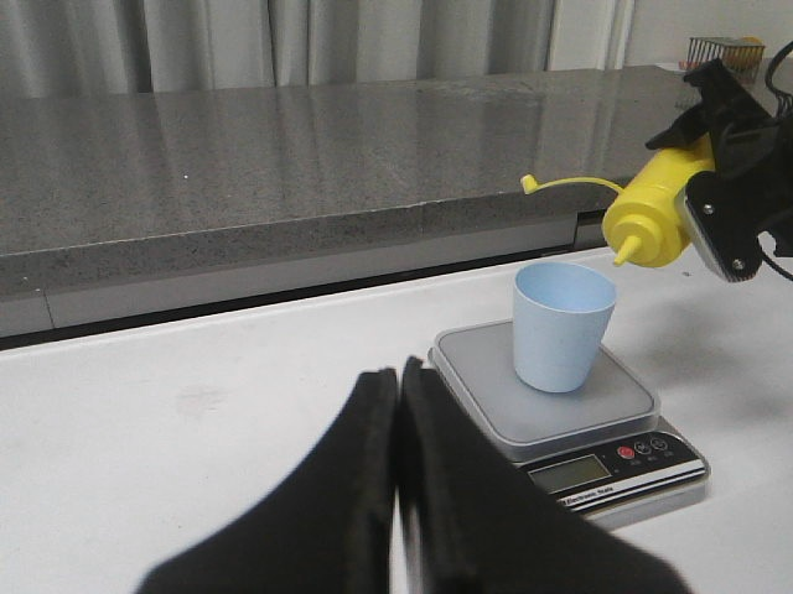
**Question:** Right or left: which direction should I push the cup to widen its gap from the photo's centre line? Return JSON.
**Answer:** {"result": "right"}

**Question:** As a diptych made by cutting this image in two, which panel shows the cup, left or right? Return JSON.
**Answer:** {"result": "right"}

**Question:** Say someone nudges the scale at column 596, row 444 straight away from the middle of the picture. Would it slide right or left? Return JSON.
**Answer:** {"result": "right"}

